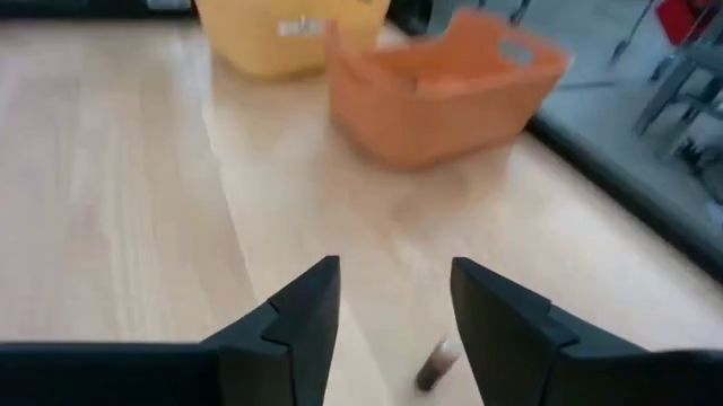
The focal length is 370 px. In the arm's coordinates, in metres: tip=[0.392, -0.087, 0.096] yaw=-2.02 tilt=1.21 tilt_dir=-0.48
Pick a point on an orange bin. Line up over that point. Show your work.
Orange bin: pixel (437, 97)
Where the gripper would land: (367, 401)
Error right in the picture ≈ 0.043 m
Error up in the picture ≈ 0.177 m
Picture right, in the arm's axes = (cos(yaw), sin(yaw)) = (cos(-2.02), sin(-2.02)) = (-0.434, -0.901)
Picture up, in the arm's axes = (-sin(yaw), cos(yaw)) = (0.901, -0.434)
Move = error right * picture right + error up * picture up = 0.043 * (-0.434, -0.901) + 0.177 * (0.901, -0.434) = (0.141, -0.116) m
Goal = tip + move = (0.392, -0.087) + (0.141, -0.116) = (0.533, -0.203) m
Distance to move = sqrt(0.141^2 + (-0.116)^2) = 0.183 m
Lined up to begin with (within 0.02 m)? 0.183 >= 0.02, so no
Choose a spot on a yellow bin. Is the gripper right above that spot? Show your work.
Yellow bin: pixel (264, 33)
Where the gripper would land: (367, 401)
Error right in the picture ≈ -0.103 m
Error up in the picture ≈ 0.294 m
Picture right, in the arm's axes = (cos(yaw), sin(yaw)) = (cos(-2.02), sin(-2.02)) = (-0.434, -0.901)
Picture up, in the arm's axes = (-sin(yaw), cos(yaw)) = (0.901, -0.434)
Move = error right * picture right + error up * picture up = -0.103 * (-0.434, -0.901) + 0.294 * (0.901, -0.434) = (0.310, -0.035) m
Goal = tip + move = (0.392, -0.087) + (0.310, -0.035) = (0.702, -0.122) m
Distance to move = sqrt(0.310^2 + (-0.035)^2) = 0.312 m
Lined up (within 0.02 m)? 0.312 >= 0.02, so no
